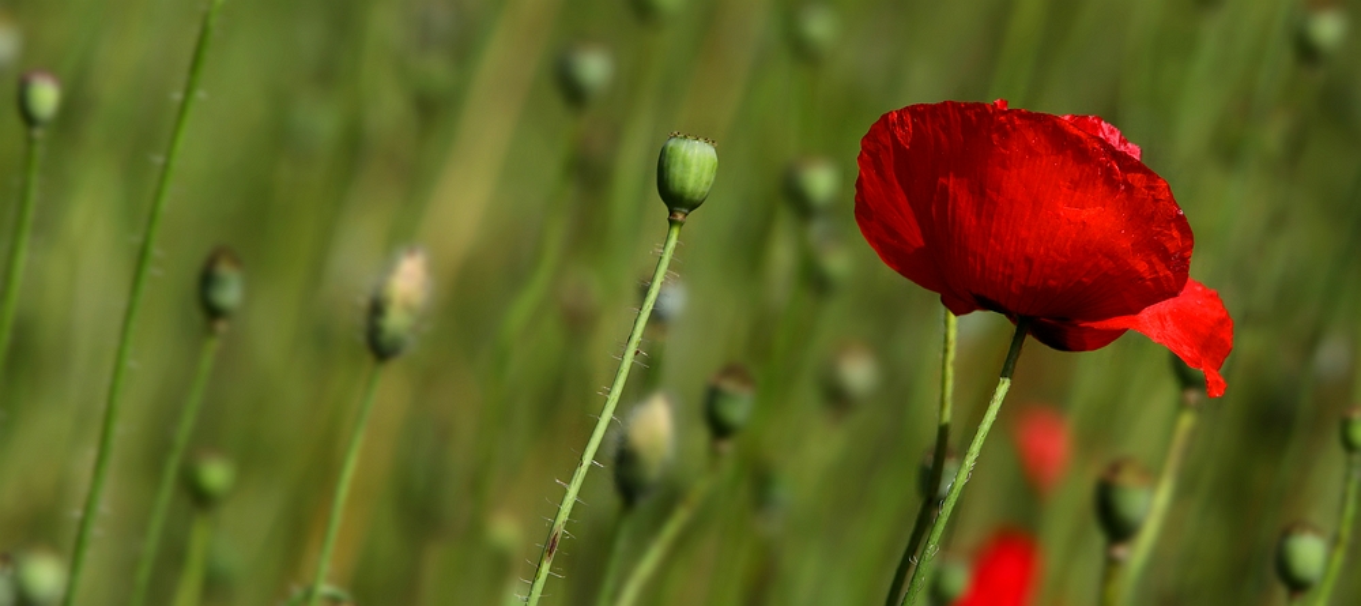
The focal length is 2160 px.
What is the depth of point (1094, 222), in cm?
26.9
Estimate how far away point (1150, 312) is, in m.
0.281
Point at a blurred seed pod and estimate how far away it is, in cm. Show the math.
Position in the image: (644, 448)
Edges: (628, 505), (660, 392)
Apparent span = √((660 − 628)² + (505 − 392)²) = 117 px
Real span ≈ 1.9 cm
Distance = focal length × real span ÷ apparent span = 2160 × 1.9 ÷ 117 = 35.1 cm
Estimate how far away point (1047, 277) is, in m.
0.273
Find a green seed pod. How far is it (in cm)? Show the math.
Position in the image: (399, 305)
Edges: (380, 361), (418, 248)
Apparent span = √((418 − 380)² + (361 − 248)²) = 119 px
Real span ≈ 1.9 cm
Distance = focal length × real span ÷ apparent span = 2160 × 1.9 ÷ 119 = 34.5 cm
